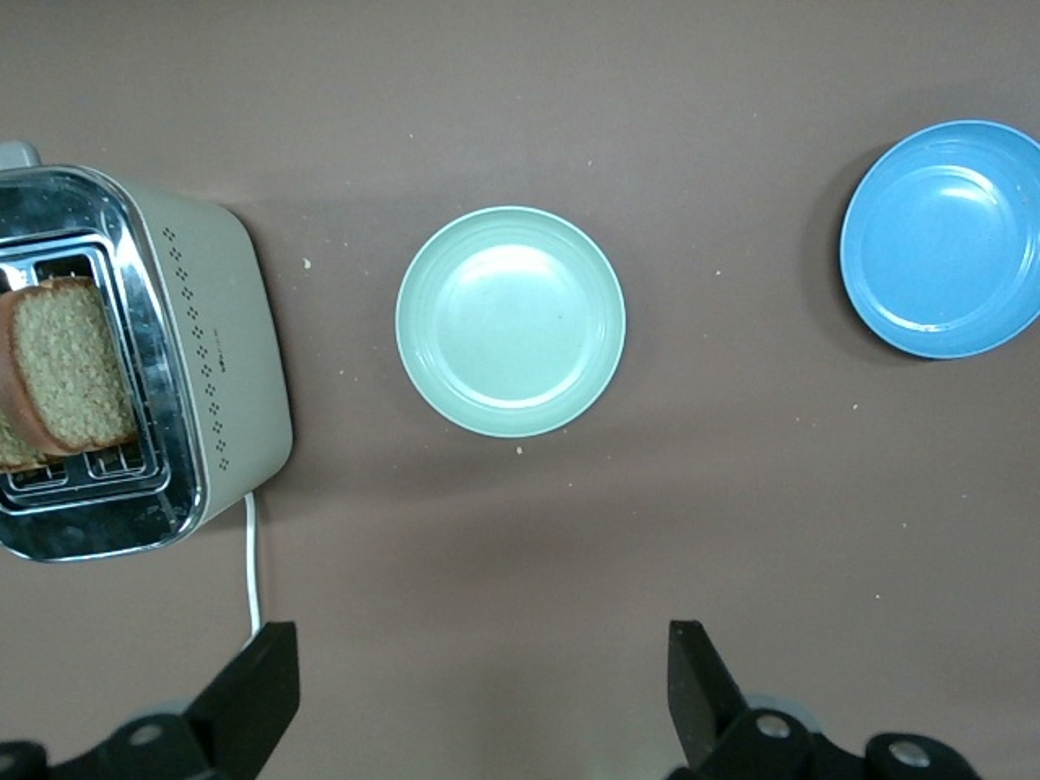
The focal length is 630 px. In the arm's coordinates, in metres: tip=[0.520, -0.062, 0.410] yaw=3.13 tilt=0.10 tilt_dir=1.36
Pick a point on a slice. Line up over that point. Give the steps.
Slice: pixel (62, 389)
Where the gripper would land: (523, 379)
Gap right in the picture ≈ -0.269 m
Gap up in the picture ≈ 0.032 m
Picture right, in the arm's axes = (cos(yaw), sin(yaw)) = (cos(3.13), sin(3.13)) = (-1.000, 0.012)
Picture up, in the arm's axes = (-sin(yaw), cos(yaw)) = (-0.012, -1.000)
Move = gap right * picture right + gap up * picture up = -0.269 * (-1.000, 0.012) + 0.032 * (-0.012, -1.000) = (0.269, -0.035) m
Target = tip + move = (0.520, -0.062) + (0.269, -0.035) = (0.789, -0.097) m
Distance to move = sqrt(0.269^2 + (-0.035)^2) = 0.271 m
Lined up before the move (within 0.02 m)? 0.271 >= 0.02, so no
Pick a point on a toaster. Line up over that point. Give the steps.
Toaster: pixel (168, 259)
Where the gripper would land: (523, 379)
Gap right in the picture ≈ -0.224 m
Gap up in the picture ≈ 0.108 m
Picture right, in the arm's axes = (cos(yaw), sin(yaw)) = (cos(3.13), sin(3.13)) = (-1.000, 0.012)
Picture up, in the arm's axes = (-sin(yaw), cos(yaw)) = (-0.012, -1.000)
Move = gap right * picture right + gap up * picture up = -0.224 * (-1.000, 0.012) + 0.108 * (-0.012, -1.000) = (0.223, -0.111) m
Target = tip + move = (0.520, -0.062) + (0.223, -0.111) = (0.743, -0.173) m
Distance to move = sqrt(0.223^2 + (-0.111)^2) = 0.249 m
Lined up before the move (within 0.02 m)? 0.249 >= 0.02, so no
